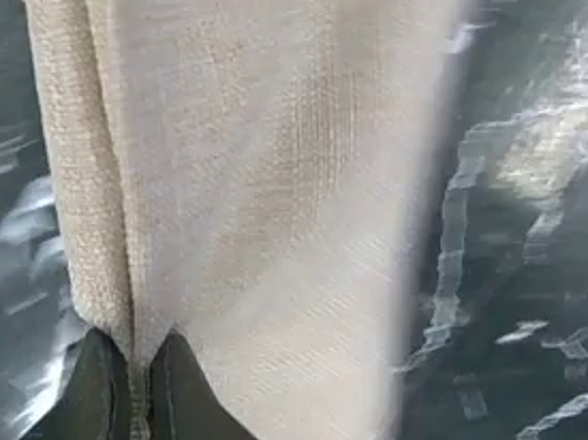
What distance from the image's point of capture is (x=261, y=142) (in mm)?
133

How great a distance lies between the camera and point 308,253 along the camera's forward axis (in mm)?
151

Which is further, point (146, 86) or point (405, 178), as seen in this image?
point (405, 178)

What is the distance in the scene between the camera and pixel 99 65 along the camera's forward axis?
4.46 inches

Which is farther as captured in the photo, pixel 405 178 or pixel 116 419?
pixel 405 178

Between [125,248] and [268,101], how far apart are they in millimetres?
33

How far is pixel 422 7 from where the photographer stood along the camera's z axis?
0.467ft

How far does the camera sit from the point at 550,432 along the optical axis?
0.229m

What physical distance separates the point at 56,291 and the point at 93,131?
9.8 centimetres

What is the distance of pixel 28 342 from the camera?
0.209 m

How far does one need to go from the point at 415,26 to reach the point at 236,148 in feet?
0.124

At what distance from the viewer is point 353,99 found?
0.463ft

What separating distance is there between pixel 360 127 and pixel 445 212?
56 millimetres

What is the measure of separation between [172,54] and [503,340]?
0.417 feet

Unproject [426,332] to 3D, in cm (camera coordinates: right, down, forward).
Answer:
(3.2, 2.7, 21.1)

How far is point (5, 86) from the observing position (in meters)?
0.174

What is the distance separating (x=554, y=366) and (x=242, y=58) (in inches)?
5.14

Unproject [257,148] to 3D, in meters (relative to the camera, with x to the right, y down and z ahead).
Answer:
(-0.006, -0.011, 0.133)

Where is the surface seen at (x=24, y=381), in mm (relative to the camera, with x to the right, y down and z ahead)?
(-72, 43, 215)

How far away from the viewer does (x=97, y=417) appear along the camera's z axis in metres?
0.097
